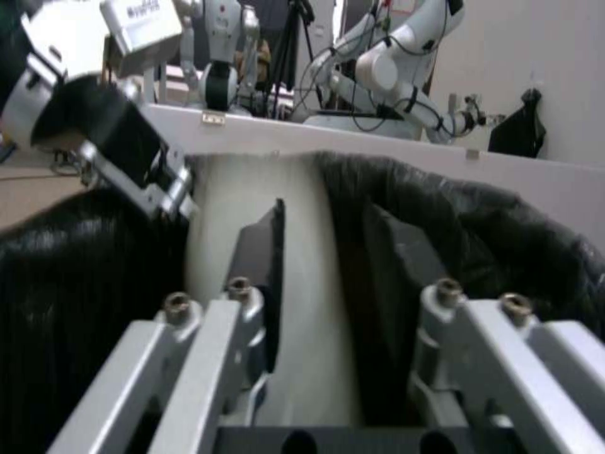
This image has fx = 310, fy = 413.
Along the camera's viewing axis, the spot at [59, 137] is 0.16 metres out.
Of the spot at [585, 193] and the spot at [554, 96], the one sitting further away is the spot at [554, 96].
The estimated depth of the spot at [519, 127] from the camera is 1.46 metres.
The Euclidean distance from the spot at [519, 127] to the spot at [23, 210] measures 2.20 metres.
